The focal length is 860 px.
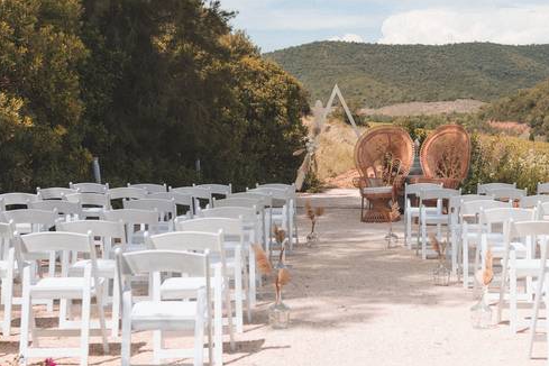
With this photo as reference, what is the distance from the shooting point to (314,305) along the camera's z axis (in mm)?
8069

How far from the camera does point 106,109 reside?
54.9ft

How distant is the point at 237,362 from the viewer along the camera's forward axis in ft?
20.4

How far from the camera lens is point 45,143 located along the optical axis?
43.9 ft

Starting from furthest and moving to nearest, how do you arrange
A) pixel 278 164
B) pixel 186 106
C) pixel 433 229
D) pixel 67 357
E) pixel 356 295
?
pixel 278 164
pixel 186 106
pixel 433 229
pixel 356 295
pixel 67 357

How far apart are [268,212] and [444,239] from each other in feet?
9.15

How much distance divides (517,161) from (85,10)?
8.79 metres

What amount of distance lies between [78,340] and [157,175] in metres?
10.2

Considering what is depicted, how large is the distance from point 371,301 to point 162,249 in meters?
3.20

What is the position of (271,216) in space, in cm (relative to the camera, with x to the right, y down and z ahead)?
(-3, 39, 1036)

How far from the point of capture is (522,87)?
48.5 metres

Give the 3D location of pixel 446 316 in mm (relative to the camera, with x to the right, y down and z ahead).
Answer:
(1499, 1164, 7516)

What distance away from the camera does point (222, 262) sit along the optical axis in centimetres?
593

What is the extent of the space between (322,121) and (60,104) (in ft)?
28.5

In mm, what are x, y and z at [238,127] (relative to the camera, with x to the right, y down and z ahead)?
(-819, -1290, 20155)

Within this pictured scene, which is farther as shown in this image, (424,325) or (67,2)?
(67,2)

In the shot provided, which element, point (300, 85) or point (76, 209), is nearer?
point (76, 209)

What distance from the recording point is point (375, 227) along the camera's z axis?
14.3 meters

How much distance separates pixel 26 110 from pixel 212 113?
605 centimetres

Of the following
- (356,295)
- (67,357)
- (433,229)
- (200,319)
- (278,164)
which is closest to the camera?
(200,319)

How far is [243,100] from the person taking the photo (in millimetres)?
21516

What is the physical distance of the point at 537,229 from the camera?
6.28m

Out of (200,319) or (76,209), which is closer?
(200,319)
